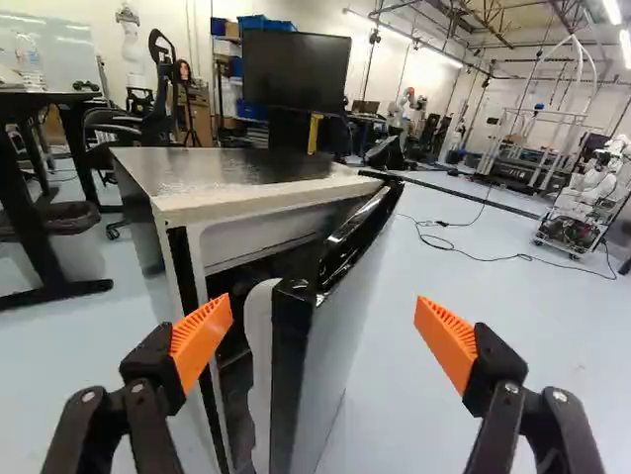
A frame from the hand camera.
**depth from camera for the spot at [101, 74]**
3522 millimetres

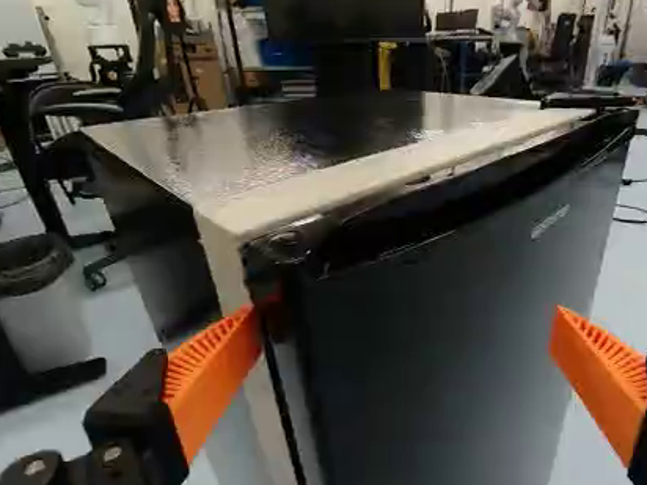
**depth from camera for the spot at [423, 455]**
258 millimetres

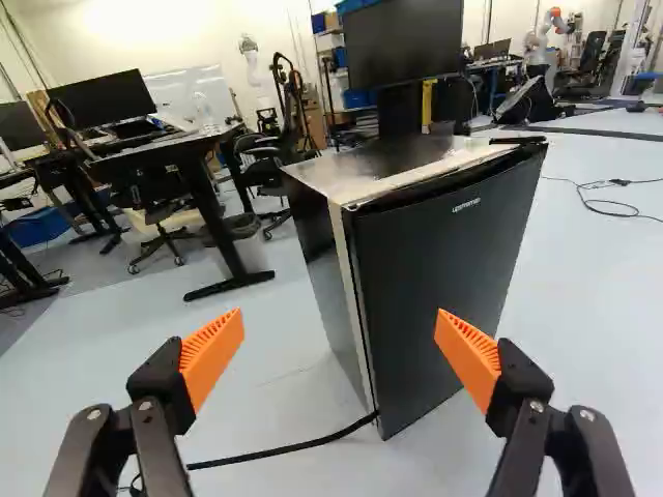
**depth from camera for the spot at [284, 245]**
1950 millimetres

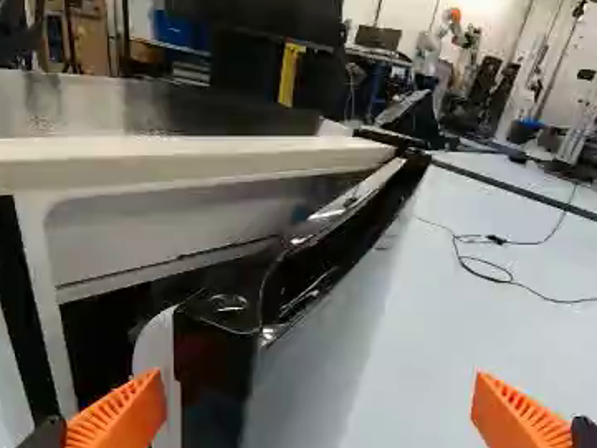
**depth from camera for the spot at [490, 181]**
4658 millimetres

